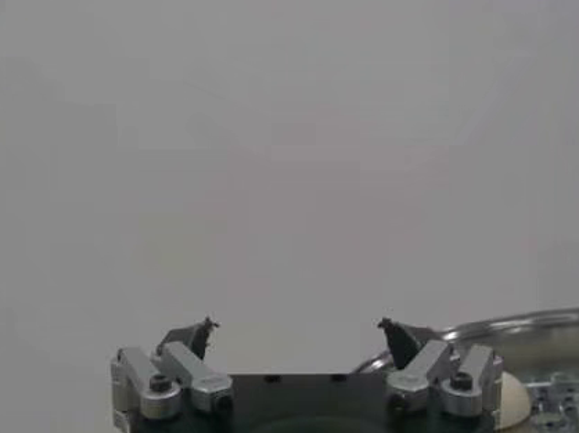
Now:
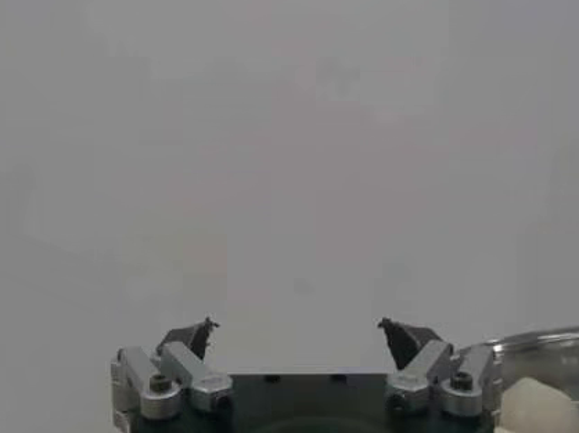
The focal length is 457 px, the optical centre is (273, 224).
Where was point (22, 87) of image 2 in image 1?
out of view
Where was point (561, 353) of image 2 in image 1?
[510, 339]
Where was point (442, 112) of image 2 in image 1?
[405, 110]
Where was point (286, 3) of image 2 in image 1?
[254, 0]
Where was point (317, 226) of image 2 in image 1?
[284, 220]
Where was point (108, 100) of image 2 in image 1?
[75, 93]
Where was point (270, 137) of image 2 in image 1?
[238, 132]
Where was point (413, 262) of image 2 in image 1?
[377, 255]
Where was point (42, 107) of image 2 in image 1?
[6, 99]
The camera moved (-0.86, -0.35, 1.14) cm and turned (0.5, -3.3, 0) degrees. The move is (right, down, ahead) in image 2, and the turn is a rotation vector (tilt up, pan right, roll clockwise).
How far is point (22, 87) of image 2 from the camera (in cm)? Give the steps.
Match in image 1: out of view, so can't triangulate
Depth by eye ≈ 68.6 cm
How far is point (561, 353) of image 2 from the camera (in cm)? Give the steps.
Match in image 1: (510, 339)
Lens distortion: small
With the camera's turn undone = (510, 339) rotated by (-0.5, 3.3, 0) degrees = (545, 347)
Disparity in x = 545 - 561 = -16 px
Pixels from centre = 545 - 273 = 272 px
Depth = (focal length × move right - pixels from centre × move ahead) / disparity = (457 × (-0.86) - 272 × 1.14) / (-16) = (-393.02 - 310.08) / (-16) = -703.1 / (-16) = 43.9 cm
